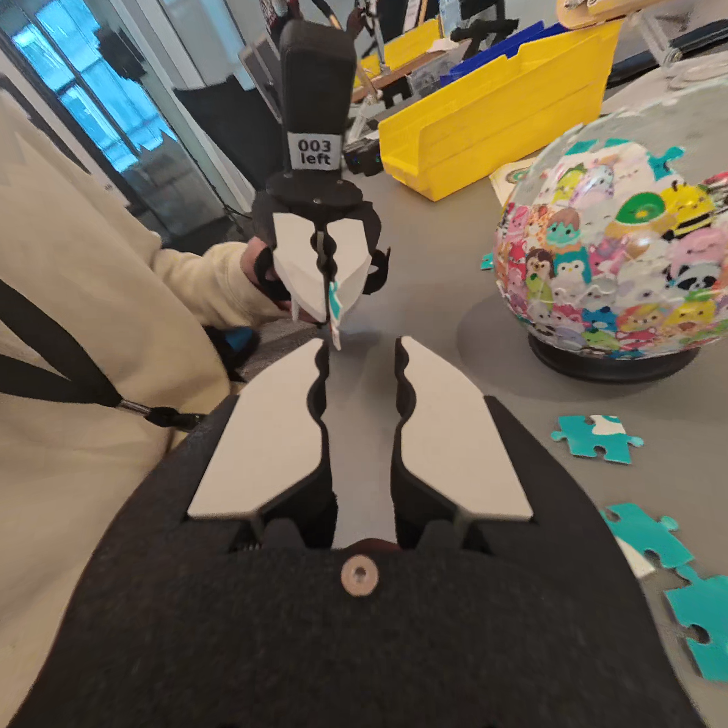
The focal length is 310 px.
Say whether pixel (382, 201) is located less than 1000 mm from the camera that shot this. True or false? True
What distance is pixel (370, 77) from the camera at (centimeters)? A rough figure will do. 195
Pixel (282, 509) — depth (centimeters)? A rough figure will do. 7
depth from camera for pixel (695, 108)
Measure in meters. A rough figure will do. 0.12
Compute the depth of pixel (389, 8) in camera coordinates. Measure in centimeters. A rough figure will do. 265
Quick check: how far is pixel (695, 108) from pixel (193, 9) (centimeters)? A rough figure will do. 584
